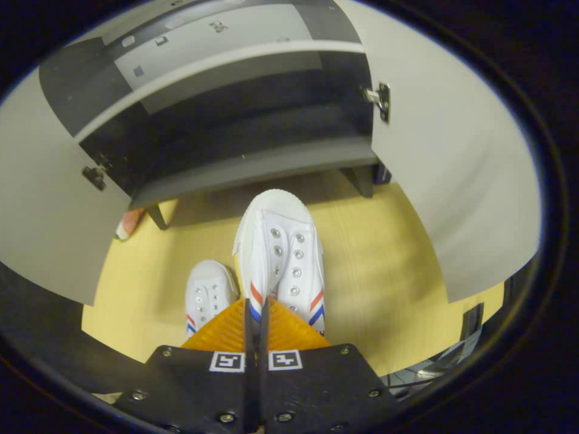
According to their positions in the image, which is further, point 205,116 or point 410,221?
point 205,116

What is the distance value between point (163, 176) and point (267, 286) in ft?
1.186

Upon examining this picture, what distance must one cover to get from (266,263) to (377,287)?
0.234 metres

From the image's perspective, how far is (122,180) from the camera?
0.278 metres

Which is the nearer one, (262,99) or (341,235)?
(341,235)

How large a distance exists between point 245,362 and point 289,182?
415 mm

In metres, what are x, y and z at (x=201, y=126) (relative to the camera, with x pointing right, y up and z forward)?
(-0.246, 0.309, 0.466)

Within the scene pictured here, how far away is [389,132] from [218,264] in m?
0.346

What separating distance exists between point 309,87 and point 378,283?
554 millimetres

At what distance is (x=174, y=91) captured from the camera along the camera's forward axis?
0.356 meters

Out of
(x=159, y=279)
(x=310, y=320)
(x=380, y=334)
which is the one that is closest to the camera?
(x=310, y=320)

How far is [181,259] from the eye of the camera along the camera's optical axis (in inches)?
13.42

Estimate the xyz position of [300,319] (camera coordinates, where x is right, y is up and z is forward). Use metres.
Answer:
(0.010, -0.075, 0.109)

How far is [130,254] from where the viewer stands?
1.190 feet

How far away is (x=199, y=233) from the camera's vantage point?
0.376 m

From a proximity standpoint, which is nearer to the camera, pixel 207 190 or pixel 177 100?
pixel 207 190

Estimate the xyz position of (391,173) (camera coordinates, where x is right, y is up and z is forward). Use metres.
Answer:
(0.154, 0.072, 0.251)

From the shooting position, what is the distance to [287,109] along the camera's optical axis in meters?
0.464

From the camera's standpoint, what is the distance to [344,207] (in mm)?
381

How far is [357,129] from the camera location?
0.348 meters

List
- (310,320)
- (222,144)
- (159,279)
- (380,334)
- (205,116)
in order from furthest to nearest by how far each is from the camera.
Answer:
1. (205,116)
2. (222,144)
3. (159,279)
4. (380,334)
5. (310,320)

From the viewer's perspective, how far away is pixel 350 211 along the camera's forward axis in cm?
37.5

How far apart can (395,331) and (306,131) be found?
1.475ft
